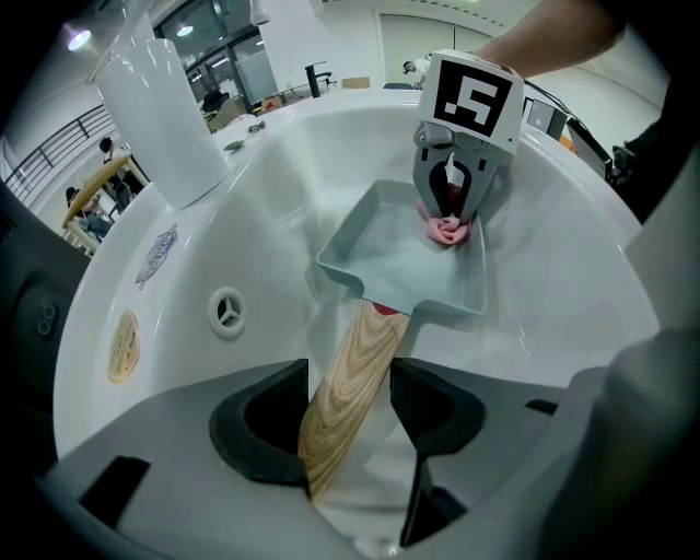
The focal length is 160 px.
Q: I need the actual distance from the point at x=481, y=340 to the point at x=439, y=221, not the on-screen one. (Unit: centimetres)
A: ~15.8cm.
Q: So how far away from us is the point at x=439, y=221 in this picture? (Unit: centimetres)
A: ~20.1cm.
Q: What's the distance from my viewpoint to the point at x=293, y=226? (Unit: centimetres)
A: ~17.2cm.
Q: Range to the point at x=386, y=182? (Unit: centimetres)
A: ~24.3cm.
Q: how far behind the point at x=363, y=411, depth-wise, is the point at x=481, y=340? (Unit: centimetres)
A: ~7.4cm.
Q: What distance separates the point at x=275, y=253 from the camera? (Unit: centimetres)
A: ~13.2cm.
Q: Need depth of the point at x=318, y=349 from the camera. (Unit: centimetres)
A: ~16.1cm.
